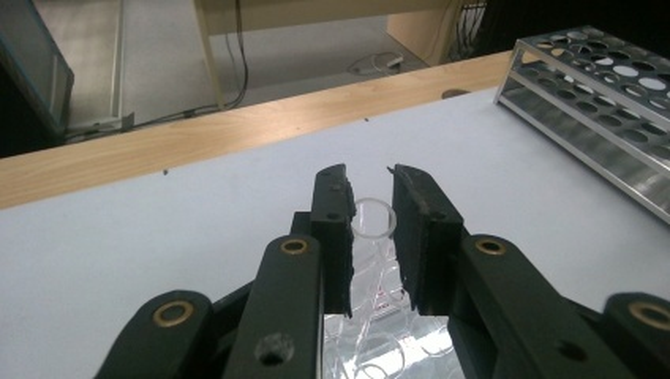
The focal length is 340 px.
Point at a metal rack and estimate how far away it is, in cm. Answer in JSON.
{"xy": [606, 125], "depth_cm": 28.8}
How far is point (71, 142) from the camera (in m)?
1.357
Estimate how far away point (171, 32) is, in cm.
216.3
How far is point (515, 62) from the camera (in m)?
0.352
